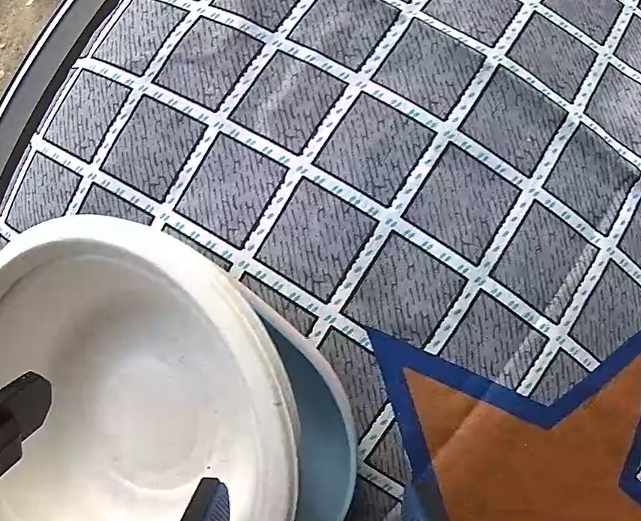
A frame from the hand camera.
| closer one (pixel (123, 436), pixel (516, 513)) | Pixel (123, 436). |
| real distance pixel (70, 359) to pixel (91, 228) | 0.07 m. |
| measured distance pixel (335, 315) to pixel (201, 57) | 0.16 m. |
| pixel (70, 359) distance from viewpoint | 0.17 m. |
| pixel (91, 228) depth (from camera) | 0.14 m. |
